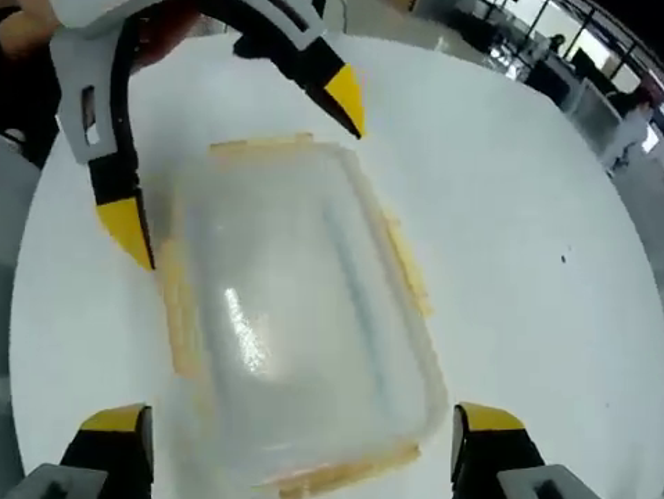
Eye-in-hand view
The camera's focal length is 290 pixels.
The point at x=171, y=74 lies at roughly 30 cm from the camera.
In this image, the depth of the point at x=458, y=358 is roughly 20 cm.
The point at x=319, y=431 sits 16 cm from the camera.
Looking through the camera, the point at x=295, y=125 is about 28 cm away.
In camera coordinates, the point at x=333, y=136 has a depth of 28 cm.
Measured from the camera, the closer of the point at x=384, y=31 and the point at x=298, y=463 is the point at x=298, y=463.
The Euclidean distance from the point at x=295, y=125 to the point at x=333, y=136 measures 4 cm.
